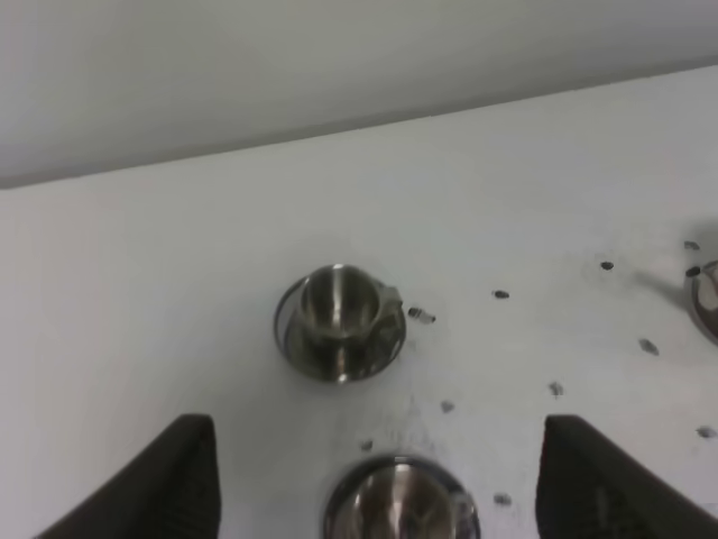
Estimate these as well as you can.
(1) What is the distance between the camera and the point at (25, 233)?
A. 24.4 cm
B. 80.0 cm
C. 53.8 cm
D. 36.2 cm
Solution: C
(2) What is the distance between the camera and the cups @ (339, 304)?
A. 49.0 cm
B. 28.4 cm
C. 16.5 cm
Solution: A
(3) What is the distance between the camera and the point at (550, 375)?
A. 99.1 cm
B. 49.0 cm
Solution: B
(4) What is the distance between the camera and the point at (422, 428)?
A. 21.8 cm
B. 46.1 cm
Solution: B
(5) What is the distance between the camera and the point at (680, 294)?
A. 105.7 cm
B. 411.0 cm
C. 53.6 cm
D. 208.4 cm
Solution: C
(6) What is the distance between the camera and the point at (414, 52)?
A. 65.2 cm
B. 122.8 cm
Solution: A
